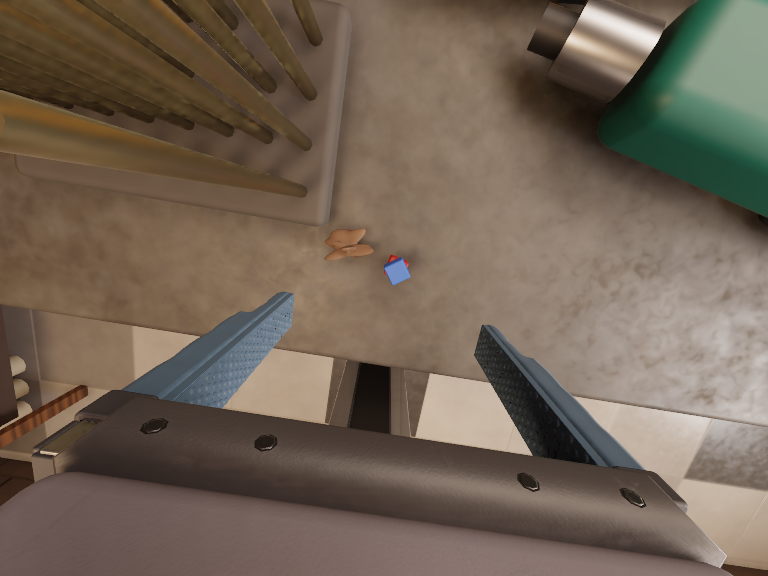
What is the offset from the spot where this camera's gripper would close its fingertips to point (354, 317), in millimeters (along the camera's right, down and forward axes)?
(-56, 29, 349)

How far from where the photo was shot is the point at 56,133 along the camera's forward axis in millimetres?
111

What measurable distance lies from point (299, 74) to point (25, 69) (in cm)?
25.0

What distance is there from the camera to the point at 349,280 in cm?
53.9

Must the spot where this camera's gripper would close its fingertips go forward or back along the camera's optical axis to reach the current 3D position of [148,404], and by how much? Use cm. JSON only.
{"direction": "back", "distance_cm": 13.7}

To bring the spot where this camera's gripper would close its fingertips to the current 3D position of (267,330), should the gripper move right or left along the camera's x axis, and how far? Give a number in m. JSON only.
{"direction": "left", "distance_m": 0.063}

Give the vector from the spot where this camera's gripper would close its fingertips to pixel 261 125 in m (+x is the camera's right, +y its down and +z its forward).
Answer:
(-0.178, -0.260, 0.226)

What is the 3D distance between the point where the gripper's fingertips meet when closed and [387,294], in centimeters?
33.8

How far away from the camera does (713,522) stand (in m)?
1.732

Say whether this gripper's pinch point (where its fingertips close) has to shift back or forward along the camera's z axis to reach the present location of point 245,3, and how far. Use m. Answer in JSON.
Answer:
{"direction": "forward", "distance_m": 0.020}

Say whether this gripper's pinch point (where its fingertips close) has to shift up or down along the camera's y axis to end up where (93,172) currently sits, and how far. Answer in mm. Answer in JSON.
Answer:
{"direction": "up", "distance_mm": 200}

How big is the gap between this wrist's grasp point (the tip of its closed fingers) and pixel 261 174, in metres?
0.202

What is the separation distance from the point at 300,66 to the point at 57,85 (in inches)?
9.72

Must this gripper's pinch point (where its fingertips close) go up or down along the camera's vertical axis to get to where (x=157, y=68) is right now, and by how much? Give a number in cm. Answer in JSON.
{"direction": "up", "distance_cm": 18.6}

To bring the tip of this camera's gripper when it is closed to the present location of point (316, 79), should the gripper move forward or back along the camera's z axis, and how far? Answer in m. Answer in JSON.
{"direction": "forward", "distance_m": 0.211}

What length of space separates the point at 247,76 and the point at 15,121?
1.328 feet

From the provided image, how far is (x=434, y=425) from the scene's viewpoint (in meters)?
1.601

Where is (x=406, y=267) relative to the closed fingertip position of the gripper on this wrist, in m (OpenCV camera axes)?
(0.034, -0.058, 0.272)

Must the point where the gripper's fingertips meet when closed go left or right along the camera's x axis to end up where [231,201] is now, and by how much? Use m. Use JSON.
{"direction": "left", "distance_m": 0.235}

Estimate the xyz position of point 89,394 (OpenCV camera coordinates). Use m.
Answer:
(-1.558, 0.564, 1.587)
